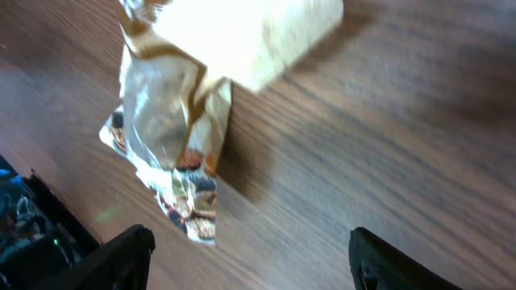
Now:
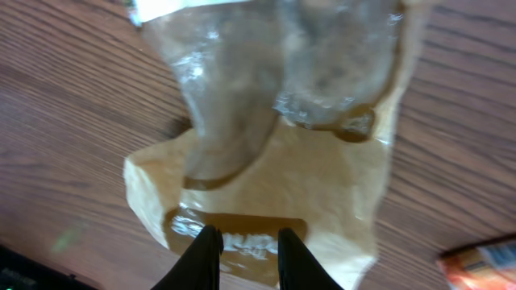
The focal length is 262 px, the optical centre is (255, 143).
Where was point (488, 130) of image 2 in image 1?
[500, 146]
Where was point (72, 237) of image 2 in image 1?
[107, 206]
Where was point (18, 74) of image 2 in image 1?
[94, 58]
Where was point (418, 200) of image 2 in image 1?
[415, 225]
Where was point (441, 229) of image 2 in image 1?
[446, 272]
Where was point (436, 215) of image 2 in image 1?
[439, 250]
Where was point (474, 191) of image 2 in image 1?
[488, 226]
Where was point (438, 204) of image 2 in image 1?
[441, 235]
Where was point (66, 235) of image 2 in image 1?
[103, 204]
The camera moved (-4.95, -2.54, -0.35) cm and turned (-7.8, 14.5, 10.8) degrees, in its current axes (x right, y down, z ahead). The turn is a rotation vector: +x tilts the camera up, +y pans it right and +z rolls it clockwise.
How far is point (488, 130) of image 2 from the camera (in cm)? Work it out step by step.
In image 1: (500, 146)
Lens distortion: small
Without the rotation = (500, 146) rotated by (7.8, -14.5, -10.8) degrees = (395, 79)
Disparity in x = 395 - 488 = -93 px
Pixels from centre = 395 - 255 = 140 px
Depth = (focal length * move right - pixels from centre * move ahead) / disparity = (262 * (-4.95) - 140 * (-0.35)) / (-93) = (-1296.9 - (-49)) / (-93) = -1247.9 / (-93) = 13.4 cm
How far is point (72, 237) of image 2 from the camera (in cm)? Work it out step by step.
In image 1: (107, 206)
Lens distortion: small
Without the rotation = (107, 206) rotated by (7.8, -14.5, -10.8) degrees = (25, 215)
Disparity in x = 25 - 72 = -47 px
Pixels from centre = 25 - 255 = -230 px
Depth = (focal length * move right - pixels from centre * move ahead) / disparity = (262 * (-4.95) - (-230) * (-0.35)) / (-47) = (-1296.9 - 80.5) / (-47) = -1377.4 / (-47) = 29.3 cm
